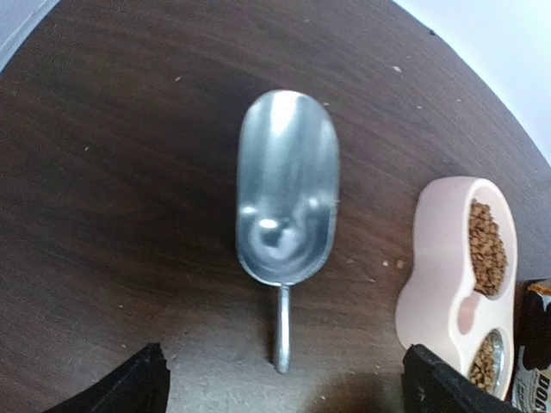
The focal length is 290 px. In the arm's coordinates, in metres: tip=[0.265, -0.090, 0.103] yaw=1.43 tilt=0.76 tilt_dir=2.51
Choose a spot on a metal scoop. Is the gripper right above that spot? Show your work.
Metal scoop: pixel (287, 189)
Going straight down, the gripper lands at: (225, 324)
Gap right in the picture ≈ 0.020 m
Gap up in the picture ≈ 0.080 m
Picture right, in the arm's axes = (cos(yaw), sin(yaw)) = (cos(1.43), sin(1.43)) = (0.140, 0.990)
Picture up, in the arm's axes = (-sin(yaw), cos(yaw)) = (-0.990, 0.140)
Move = gap right × picture right + gap up × picture up = 0.020 × (0.140, 0.990) + 0.080 × (-0.990, 0.140) = (-0.076, 0.031) m
Goal = tip + move = (0.265, -0.090) + (-0.076, 0.031) = (0.189, -0.059) m
Length of the move = √((-0.076)² + 0.031²) = 0.082 m
Lined up (within 0.02 m)? 0.082 ≥ 0.02, so no
